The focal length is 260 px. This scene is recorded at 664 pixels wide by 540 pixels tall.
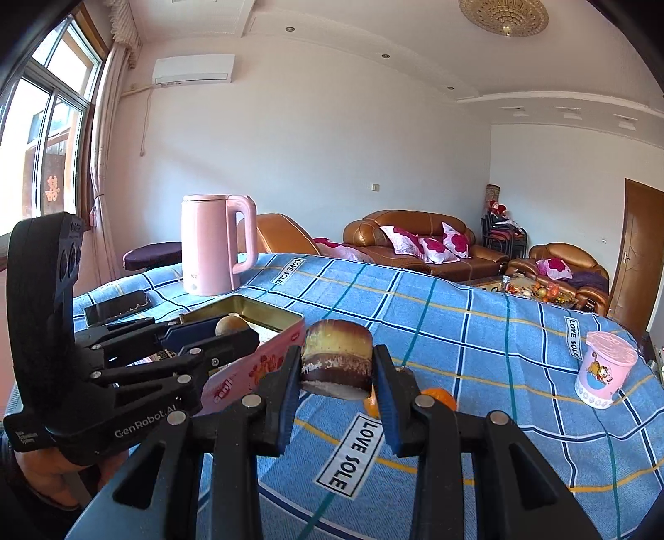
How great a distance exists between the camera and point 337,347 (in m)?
0.10

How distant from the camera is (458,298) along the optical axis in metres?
0.43

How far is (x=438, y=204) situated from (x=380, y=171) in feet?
3.58

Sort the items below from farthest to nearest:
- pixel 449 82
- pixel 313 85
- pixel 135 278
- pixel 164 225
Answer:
1. pixel 449 82
2. pixel 313 85
3. pixel 164 225
4. pixel 135 278

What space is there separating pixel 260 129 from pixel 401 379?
2.58m

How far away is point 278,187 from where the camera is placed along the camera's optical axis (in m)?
2.32

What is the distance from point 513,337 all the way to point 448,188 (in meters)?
3.58

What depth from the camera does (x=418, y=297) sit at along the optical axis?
45.8 cm

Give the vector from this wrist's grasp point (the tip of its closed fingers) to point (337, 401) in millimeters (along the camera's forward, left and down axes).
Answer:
(124, -1, 87)

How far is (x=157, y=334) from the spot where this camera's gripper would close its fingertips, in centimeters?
12.4

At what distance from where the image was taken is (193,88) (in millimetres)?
1580

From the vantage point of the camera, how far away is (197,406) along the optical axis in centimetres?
9.5

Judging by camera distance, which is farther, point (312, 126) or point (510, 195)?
point (510, 195)

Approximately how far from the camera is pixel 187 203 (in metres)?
0.45

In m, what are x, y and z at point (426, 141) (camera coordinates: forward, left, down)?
(2.897, -1.247, -1.959)

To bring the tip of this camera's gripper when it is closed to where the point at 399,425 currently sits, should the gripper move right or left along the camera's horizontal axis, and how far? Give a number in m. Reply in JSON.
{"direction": "right", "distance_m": 0.019}

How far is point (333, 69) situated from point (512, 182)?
3.30 m

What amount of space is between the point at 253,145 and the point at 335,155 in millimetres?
866

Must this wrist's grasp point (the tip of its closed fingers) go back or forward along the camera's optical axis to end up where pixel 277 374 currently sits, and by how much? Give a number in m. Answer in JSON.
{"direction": "back", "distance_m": 0.035}

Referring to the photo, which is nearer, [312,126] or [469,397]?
[469,397]

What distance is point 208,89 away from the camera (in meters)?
1.65

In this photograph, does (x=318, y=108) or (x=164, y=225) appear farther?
(x=318, y=108)

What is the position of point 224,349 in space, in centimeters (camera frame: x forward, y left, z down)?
(14.0, 6.6, 3.8)

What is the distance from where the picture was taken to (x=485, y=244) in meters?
3.48

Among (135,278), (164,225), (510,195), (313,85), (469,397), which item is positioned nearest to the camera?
(469,397)

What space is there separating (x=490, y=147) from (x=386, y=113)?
2440 millimetres

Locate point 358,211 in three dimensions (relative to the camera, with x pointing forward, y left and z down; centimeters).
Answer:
(278.4, -26.4, -84.2)
